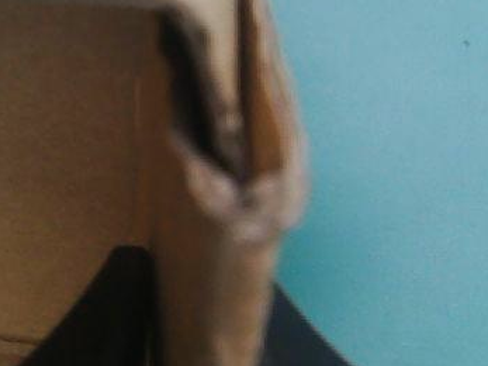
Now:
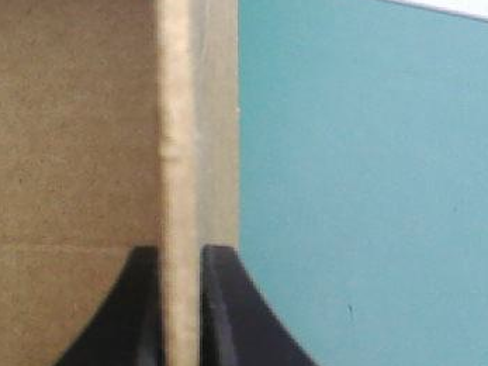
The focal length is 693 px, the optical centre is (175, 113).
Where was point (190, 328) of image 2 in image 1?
moved
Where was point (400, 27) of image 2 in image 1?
out of view
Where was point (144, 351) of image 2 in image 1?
on the gripper
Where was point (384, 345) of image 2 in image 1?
out of view
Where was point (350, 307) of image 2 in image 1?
[442, 49]
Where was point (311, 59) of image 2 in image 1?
out of view
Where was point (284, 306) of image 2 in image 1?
[325, 51]
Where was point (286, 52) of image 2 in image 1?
out of view
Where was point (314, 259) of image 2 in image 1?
out of view
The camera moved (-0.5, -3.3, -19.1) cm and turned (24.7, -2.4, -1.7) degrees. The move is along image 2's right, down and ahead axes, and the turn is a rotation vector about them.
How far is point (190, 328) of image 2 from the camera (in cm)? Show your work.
Same point in image 1: it moved, so can't triangulate
Estimated depth ~ 9.4 cm
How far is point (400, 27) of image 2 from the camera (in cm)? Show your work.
Same point in image 1: out of view, so can't triangulate
Estimated depth ~ 48.2 cm
